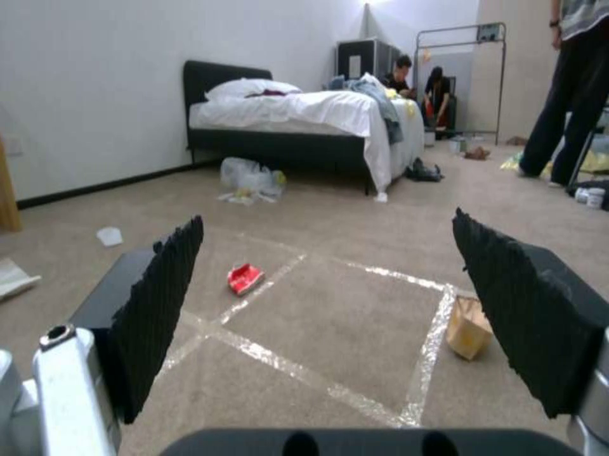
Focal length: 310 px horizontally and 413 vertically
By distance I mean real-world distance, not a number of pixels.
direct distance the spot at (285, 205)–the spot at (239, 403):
1.43 m.
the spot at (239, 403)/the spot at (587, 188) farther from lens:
The spot at (587, 188).
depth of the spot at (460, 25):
5.10 m.
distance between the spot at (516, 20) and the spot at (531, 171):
2.98 m.
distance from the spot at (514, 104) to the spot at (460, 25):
1.33 m.
